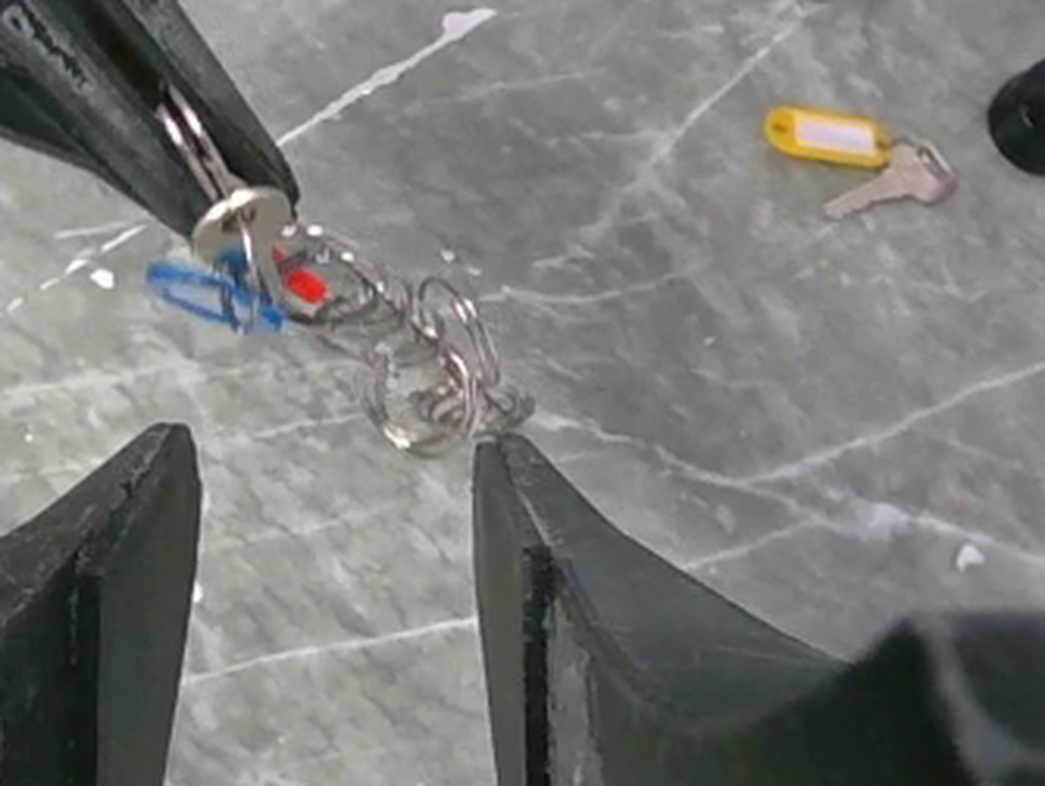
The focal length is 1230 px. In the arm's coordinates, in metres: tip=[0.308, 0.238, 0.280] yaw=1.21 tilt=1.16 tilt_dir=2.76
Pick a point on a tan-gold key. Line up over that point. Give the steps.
Tan-gold key: at (918, 176)
Spot straight below the gripper: (334, 571)
Offset right in the image ≈ 0.217 m
Offset up in the image ≈ 0.145 m
Image right, in the arm's axes = (cos(yaw), sin(yaw)) = (cos(1.21), sin(1.21)) = (0.353, 0.936)
Image up, in the arm's axes = (-sin(yaw), cos(yaw)) = (-0.936, 0.353)
Move = offset right × image right + offset up × image up = 0.217 × (0.353, 0.936) + 0.145 × (-0.936, 0.353) = (-0.059, 0.254) m
Goal = tip + move = (0.308, 0.238) + (-0.059, 0.254) = (0.249, 0.492) m
Distance to move = √((-0.059)² + 0.254²) = 0.261 m
Lined up already (within 0.02 m)? 0.261 ≥ 0.02, so no
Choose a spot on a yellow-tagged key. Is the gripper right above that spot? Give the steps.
Yellow-tagged key: at (808, 136)
Spot straight below the gripper: (334, 571)
Offset right in the image ≈ 0.174 m
Offset up in the image ≈ 0.157 m
Image right, in the arm's axes = (cos(yaw), sin(yaw)) = (cos(1.21), sin(1.21)) = (0.353, 0.936)
Image up, in the arm's axes = (-sin(yaw), cos(yaw)) = (-0.936, 0.353)
Move = offset right × image right + offset up × image up = 0.174 × (0.353, 0.936) + 0.157 × (-0.936, 0.353) = (-0.086, 0.218) m
Goal = tip + move = (0.308, 0.238) + (-0.086, 0.218) = (0.222, 0.456) m
Distance to move = √((-0.086)² + 0.218²) = 0.234 m
Lined up (within 0.02 m)? 0.234 ≥ 0.02, so no
